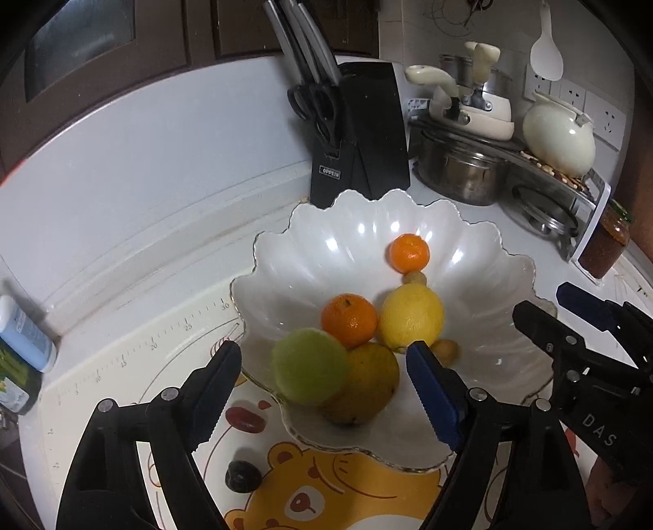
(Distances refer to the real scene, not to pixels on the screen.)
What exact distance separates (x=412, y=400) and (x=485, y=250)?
0.183 m

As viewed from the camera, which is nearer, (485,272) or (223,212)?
(485,272)

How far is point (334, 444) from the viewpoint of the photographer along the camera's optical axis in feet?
0.380

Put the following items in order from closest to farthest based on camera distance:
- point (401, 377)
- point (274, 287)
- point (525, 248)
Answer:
point (401, 377) < point (274, 287) < point (525, 248)

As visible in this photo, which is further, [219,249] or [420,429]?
[219,249]

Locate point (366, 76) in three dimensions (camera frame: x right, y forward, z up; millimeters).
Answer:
(52, 229, 242)

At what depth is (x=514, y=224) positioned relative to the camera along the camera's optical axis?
1.205ft

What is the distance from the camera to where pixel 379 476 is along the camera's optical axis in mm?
143

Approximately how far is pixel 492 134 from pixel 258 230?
1.411ft

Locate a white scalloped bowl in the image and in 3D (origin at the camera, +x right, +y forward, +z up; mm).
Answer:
(318, 228), at (-5, 275, 53)

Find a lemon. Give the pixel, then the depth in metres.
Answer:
(411,317), 0.179 metres

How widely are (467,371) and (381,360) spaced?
91 mm

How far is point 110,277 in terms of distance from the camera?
0.861 ft

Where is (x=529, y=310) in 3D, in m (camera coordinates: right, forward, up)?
(0.120, 0.109, -0.020)

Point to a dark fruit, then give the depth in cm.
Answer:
(244, 475), 13.1 cm

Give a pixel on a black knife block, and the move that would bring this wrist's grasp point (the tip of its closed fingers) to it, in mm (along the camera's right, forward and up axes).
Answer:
(363, 131), offset (51, 145, 219)

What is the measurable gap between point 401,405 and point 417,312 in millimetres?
76

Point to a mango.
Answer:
[367, 383]

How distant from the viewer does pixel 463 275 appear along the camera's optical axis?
0.845ft

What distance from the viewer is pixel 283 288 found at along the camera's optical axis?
9.45 inches

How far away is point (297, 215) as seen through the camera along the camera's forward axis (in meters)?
0.263

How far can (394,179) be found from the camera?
1.227ft

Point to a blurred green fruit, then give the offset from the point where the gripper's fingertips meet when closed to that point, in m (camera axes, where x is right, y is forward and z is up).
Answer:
[309,366], offset (-0.008, 0.008, -0.017)
